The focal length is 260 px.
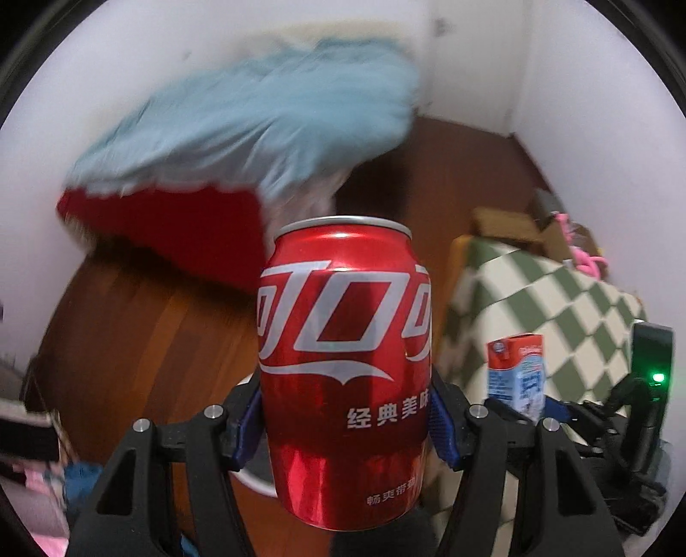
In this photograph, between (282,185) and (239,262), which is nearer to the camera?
(282,185)

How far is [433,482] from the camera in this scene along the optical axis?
0.29m

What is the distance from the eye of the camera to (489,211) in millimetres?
849

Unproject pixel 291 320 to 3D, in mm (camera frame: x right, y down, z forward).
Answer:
(-17, 9, 79)

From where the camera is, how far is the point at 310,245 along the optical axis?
0.08 meters

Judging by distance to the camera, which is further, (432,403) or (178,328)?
(178,328)

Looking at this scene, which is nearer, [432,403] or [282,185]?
[432,403]

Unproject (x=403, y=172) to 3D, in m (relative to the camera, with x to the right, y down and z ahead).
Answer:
(0.315, -0.655, 1.338)

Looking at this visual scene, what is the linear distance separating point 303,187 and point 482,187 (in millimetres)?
1245

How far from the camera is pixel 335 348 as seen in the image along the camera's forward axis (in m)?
0.08

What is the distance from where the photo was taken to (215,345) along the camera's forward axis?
2.619 ft

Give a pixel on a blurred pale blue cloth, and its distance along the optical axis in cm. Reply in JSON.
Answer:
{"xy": [257, 115], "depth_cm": 40.7}

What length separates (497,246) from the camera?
447 millimetres

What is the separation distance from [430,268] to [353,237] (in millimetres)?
938

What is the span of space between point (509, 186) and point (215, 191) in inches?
64.16

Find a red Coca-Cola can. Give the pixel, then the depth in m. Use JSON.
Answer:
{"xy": [345, 368], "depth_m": 0.075}

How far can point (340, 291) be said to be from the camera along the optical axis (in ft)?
0.25

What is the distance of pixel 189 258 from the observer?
31.48 inches

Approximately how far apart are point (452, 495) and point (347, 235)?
0.34 m
